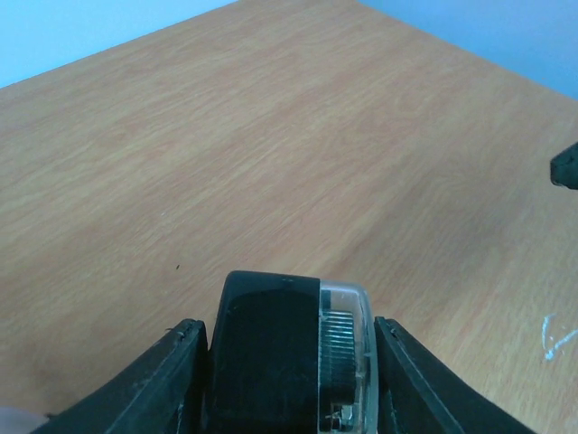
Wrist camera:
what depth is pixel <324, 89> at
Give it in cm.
Estimated at 47.3 cm.
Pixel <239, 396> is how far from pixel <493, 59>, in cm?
approx 66.3 cm
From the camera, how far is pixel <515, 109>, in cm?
It's roughly 46.9 cm from the lens.
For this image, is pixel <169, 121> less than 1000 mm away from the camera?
yes
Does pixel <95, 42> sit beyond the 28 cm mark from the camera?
yes
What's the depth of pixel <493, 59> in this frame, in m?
0.563 m from the camera.
